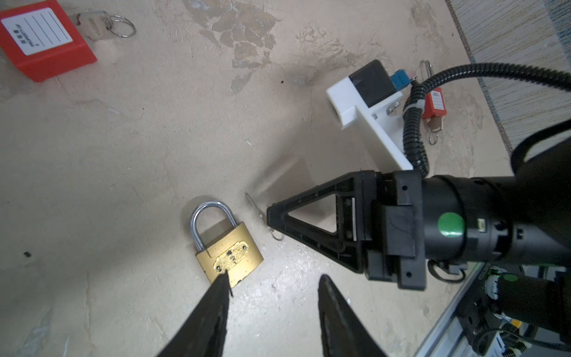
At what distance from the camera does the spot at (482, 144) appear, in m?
Around 0.400 m.
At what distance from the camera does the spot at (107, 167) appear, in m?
Around 0.164 m.
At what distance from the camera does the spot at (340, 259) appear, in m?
Around 0.143 m.
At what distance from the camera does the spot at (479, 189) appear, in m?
Around 0.133 m.
